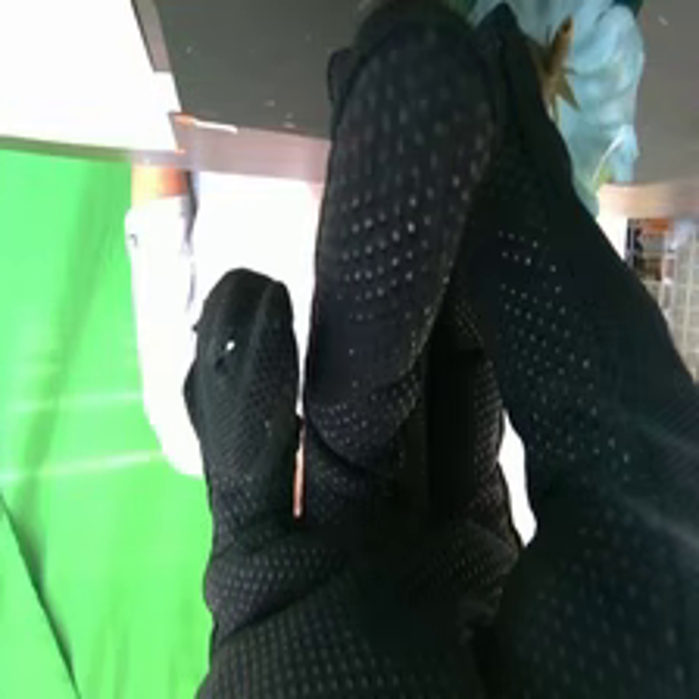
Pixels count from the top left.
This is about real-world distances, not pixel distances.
Compute the norm of the vector from the spot at (157,616) to the spot at (251,104).
=> ~116 cm
Is the spot at (251,104) less than 40 cm from the camera?
=> Yep.
Range to the spot at (157,616)?
=> That's 107 cm.
Is the spot at (126,560) nearer to the camera than the spot at (226,104), or the other way round?
=> Should be the spot at (226,104).
How far is the spot at (60,650) from me, looking through this camera?
=> 101 cm or so.
depth from camera for the spot at (82,316)
=> Roughly 98 cm.
Depth reading at the spot at (73,482)?
=> Its depth is about 99 cm.
